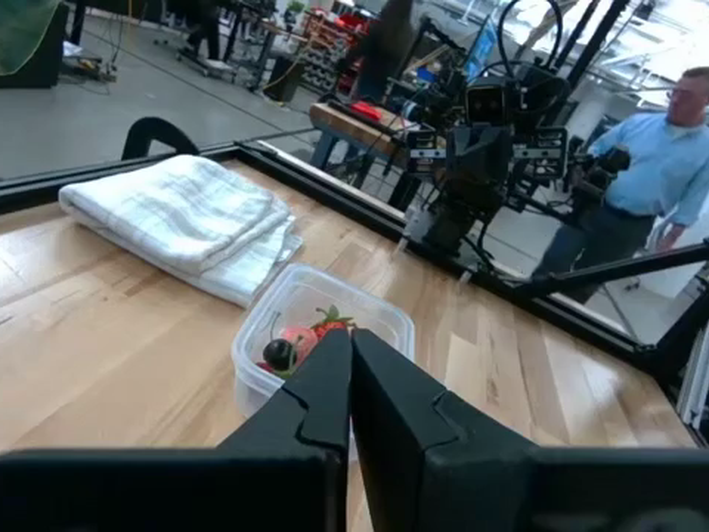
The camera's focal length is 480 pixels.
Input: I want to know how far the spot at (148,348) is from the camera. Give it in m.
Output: 0.332 meters
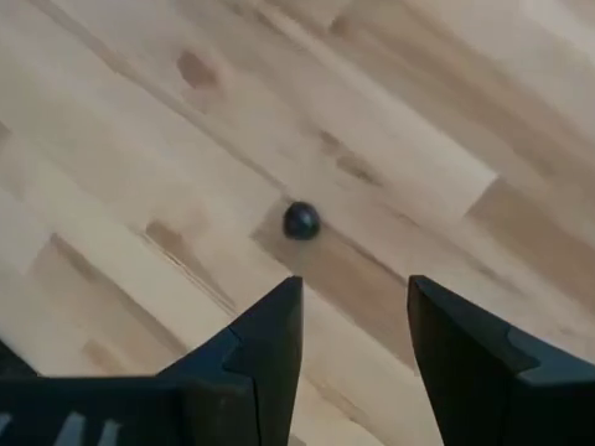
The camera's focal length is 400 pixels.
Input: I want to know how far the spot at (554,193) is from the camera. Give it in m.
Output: 0.243 meters
